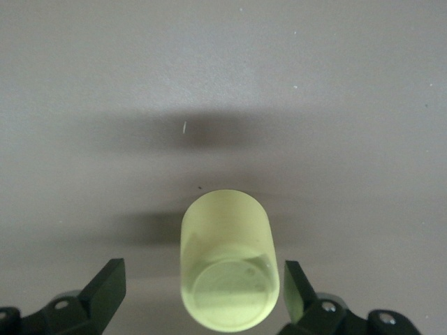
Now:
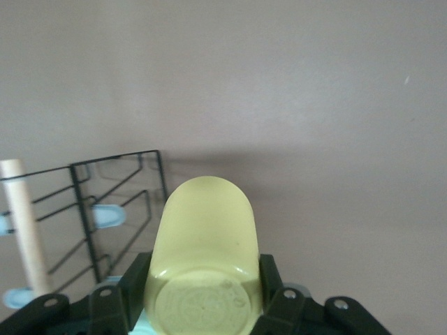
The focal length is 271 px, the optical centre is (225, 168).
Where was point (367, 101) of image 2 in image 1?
[127, 160]
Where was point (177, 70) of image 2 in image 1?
out of view
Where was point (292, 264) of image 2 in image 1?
out of view
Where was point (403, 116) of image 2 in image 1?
[185, 183]
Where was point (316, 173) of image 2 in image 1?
[63, 267]
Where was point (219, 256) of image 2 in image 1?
moved
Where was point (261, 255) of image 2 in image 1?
on the gripper
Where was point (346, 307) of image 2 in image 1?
on the gripper
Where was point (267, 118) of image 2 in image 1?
out of view
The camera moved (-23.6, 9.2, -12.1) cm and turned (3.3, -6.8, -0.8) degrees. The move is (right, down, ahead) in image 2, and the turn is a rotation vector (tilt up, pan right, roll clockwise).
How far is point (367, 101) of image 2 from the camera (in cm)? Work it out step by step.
In image 1: (127, 160)
Lens distortion: small
Without the rotation = (127, 160) rotated by (-3.3, 6.8, 0.8) degrees = (162, 175)
Parallax in x = 162 - 367 = -205 px
Pixels from centre = 162 - 225 = -63 px
Depth = (focal length * move right - pixels from centre * move ahead) / parallax = (271 * (-23.6) - (-63) * (-12.1)) / (-205) = (-6395.6 - 762.3) / (-205) = -7157.9 / (-205) = 34.9 cm
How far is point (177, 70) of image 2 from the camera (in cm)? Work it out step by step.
In image 1: out of view, so can't triangulate
Estimated depth ≈ 35.9 cm
